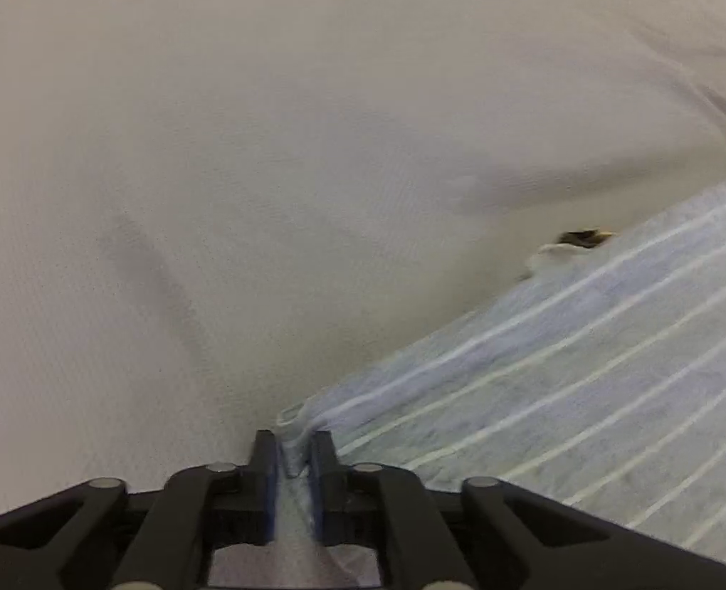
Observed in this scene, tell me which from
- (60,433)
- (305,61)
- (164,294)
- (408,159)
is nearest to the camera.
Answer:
(60,433)

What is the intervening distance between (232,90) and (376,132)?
0.269ft

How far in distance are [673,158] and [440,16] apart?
18.0cm

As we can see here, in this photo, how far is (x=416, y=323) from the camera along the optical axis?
7.34 inches

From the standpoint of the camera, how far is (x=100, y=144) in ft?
0.76

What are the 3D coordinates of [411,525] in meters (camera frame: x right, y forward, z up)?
(0.008, 0.078, -0.036)

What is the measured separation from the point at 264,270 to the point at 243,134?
0.265ft

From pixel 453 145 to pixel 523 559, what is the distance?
20.7 cm

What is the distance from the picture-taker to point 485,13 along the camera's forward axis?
333 mm

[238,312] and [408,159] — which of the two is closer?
[238,312]

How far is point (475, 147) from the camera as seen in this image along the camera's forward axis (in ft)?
0.79

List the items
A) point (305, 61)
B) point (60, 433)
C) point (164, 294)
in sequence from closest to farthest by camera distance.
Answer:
1. point (60, 433)
2. point (164, 294)
3. point (305, 61)

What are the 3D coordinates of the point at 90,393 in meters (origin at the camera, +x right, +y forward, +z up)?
(-0.094, 0.165, -0.034)

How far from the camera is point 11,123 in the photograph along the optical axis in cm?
24.6

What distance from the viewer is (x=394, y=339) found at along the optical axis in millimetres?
183

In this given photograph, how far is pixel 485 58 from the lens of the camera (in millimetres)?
292

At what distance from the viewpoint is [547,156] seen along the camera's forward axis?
0.24 meters

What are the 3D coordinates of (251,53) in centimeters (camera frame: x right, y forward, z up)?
(-6.2, 28.2, 14.2)

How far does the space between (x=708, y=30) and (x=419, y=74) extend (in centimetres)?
33.2

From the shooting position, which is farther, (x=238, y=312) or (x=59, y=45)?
(x=59, y=45)

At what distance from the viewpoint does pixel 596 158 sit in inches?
9.72

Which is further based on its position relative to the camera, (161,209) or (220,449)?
(161,209)

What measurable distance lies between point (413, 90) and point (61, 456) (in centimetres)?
23.7
